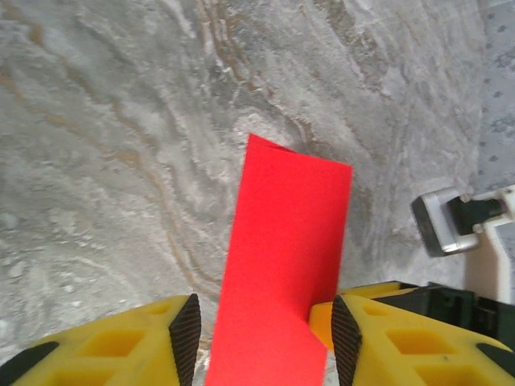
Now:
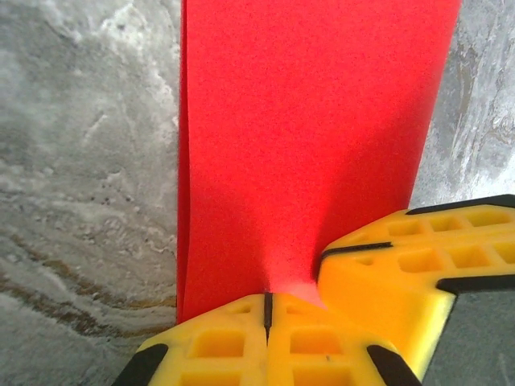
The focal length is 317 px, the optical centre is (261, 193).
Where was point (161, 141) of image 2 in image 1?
[227, 213]
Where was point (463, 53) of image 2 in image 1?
[361, 190]
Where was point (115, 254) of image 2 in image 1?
[205, 253]
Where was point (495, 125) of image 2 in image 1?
[394, 232]
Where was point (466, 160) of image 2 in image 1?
[375, 251]
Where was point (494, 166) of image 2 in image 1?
[400, 260]
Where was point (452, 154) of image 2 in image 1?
[364, 245]
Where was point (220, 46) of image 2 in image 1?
[250, 182]
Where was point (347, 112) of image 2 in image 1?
[297, 211]
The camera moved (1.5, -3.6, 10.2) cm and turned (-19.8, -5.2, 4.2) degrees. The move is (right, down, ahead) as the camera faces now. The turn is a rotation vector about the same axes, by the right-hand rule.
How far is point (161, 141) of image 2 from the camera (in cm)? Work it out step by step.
In image 1: (227, 213)
Lens distortion: small
Corrected for the turn = (227, 213) rotated by (19.8, 5.2, -4.2) degrees = (253, 103)
Parallax in x = 253 − 161 = 92 px
Pixels from centre = 253 − 261 = -8 px
Depth = (focal length × move right − pixels from centre × move ahead) ÷ parallax = (317 × 1.5 − (-8) × 10.2) ÷ 92 = (475.5 − (-81.6)) ÷ 92 = 557.1 ÷ 92 = 6.1 cm
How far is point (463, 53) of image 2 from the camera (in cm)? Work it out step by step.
In image 1: (361, 190)
Lens distortion: small
Corrected for the turn = (361, 190) rotated by (19.8, 5.2, -4.2) degrees = (398, 64)
Parallax in x = 398 − 463 = -65 px
Pixels from centre = 398 − 261 = 137 px
Depth = (focal length × move right − pixels from centre × move ahead) ÷ parallax = (317 × 1.5 − 137 × 10.2) ÷ (-65) = (475.5 − 1397.4) ÷ (-65) = -921.9 ÷ (-65) = 14.2 cm
